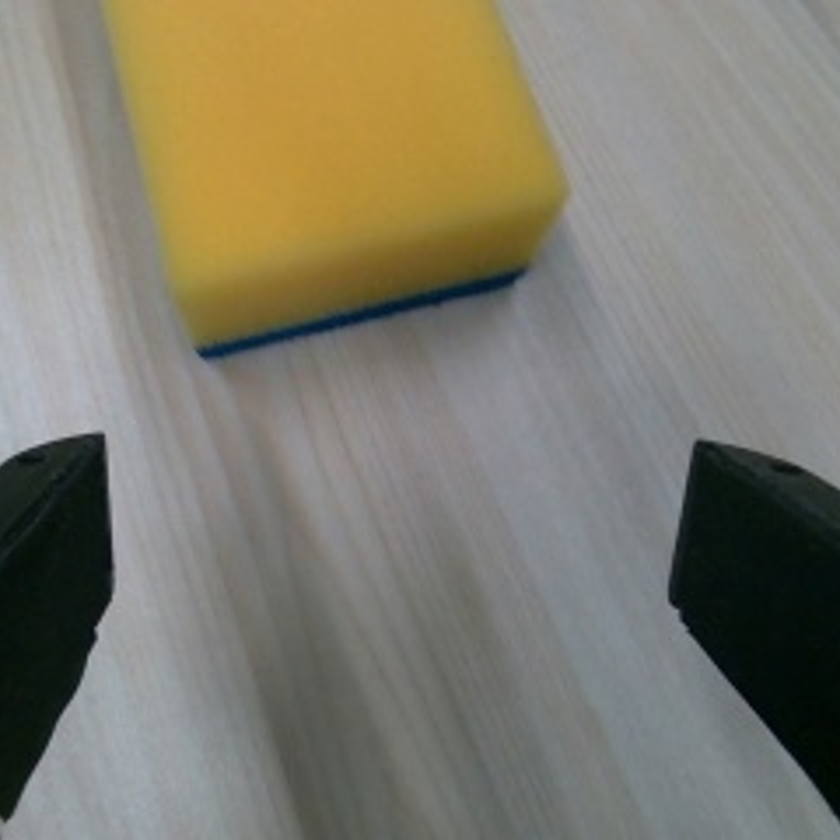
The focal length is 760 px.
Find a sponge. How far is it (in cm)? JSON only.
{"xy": [330, 148], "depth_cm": 12.9}
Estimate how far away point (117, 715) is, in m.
0.140
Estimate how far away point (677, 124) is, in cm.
17.0
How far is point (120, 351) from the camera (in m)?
0.156
